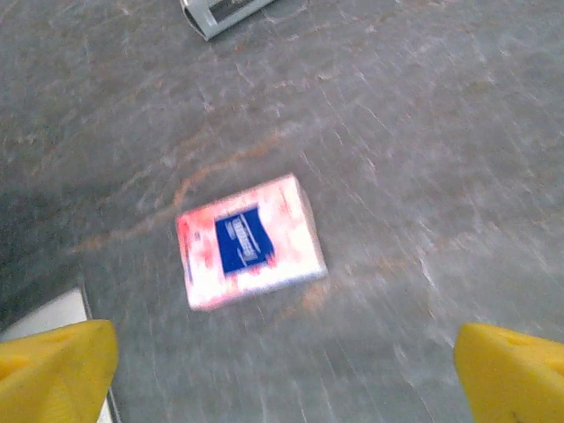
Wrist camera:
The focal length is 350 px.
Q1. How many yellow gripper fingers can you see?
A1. Two

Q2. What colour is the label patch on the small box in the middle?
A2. Dark blue

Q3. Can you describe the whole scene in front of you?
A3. I'm looking at a dark grey, stone-like surface with pale streaks and brownish veins, and a small box-shaped item lies near the middle. Parts of a grey object at the top and a pale flat object at the lower left are also in view. My gripper's fingers show at the lower corners, and the picture is a bit blurry.

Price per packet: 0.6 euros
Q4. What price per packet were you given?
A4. 0.6 euros

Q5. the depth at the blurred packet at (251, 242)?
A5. 180 millimetres.

